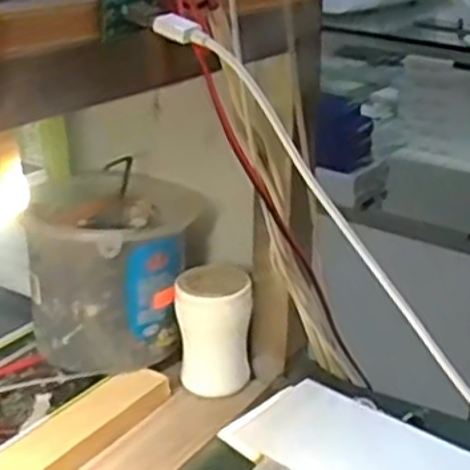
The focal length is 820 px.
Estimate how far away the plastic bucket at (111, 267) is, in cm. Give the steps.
Edges: (111, 169), (111, 374)
True span: about 15.4 cm
Span in pixels = 374 - 169 = 205 px
Depth = focal length * true span / span in pixels = 820 * 15.4 / 205 = 61.6 cm
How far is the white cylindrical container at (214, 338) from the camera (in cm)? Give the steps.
Edges: (213, 263), (213, 397)
True span: about 9.8 cm
Span in pixels = 397 - 263 = 134 px
Depth = focal length * true span / span in pixels = 820 * 9.8 / 134 = 60.0 cm
